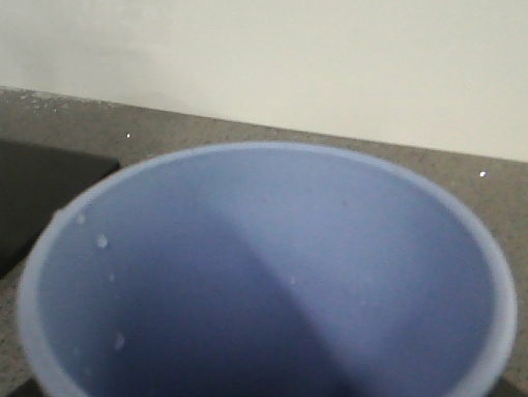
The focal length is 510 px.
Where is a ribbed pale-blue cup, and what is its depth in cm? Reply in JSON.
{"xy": [265, 303], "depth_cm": 13.7}
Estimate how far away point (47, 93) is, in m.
0.47
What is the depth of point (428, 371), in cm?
10.3
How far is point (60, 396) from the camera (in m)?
0.07
